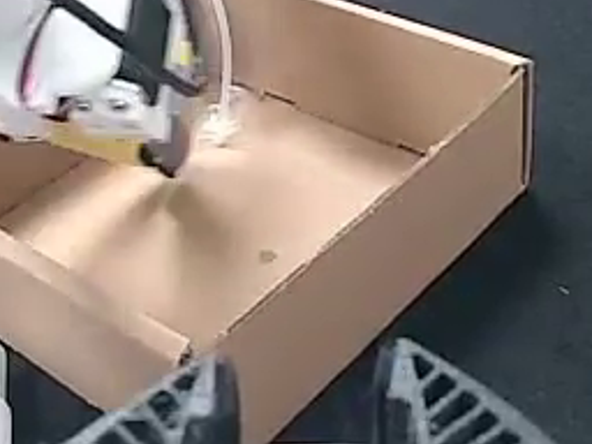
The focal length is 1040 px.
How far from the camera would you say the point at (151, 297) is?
~0.367 m.
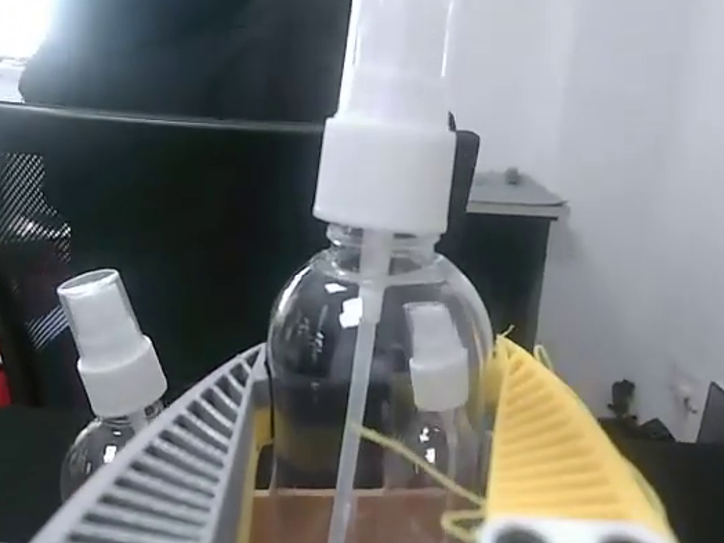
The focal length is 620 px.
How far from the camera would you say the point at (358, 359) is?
~0.109 m.
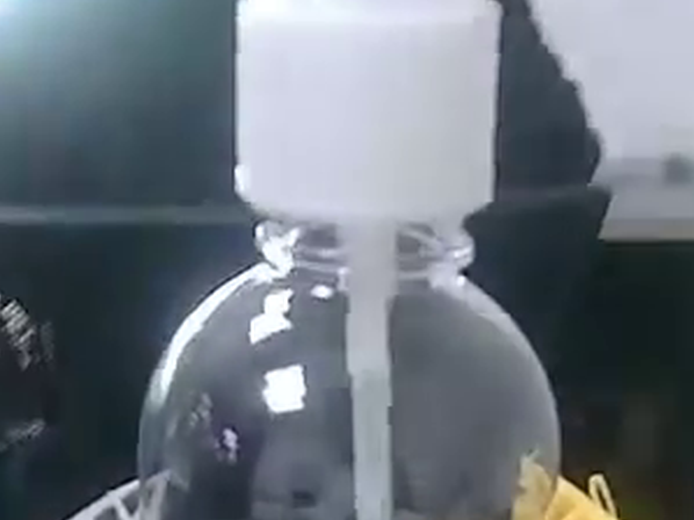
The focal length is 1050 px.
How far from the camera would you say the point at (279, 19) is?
~0.101 m.
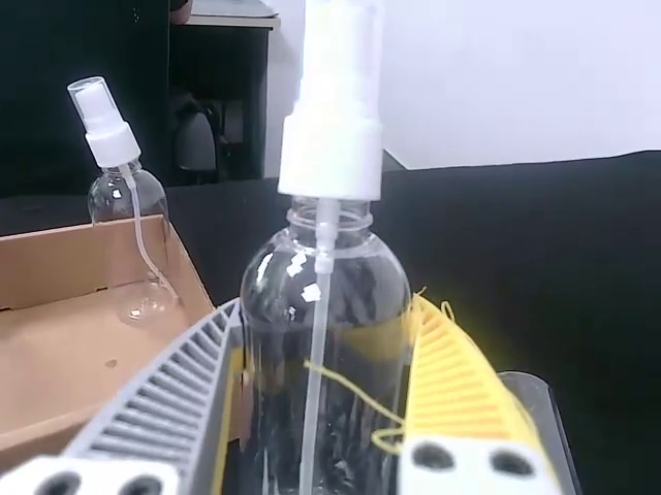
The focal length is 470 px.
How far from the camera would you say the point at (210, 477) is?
~0.086 m.
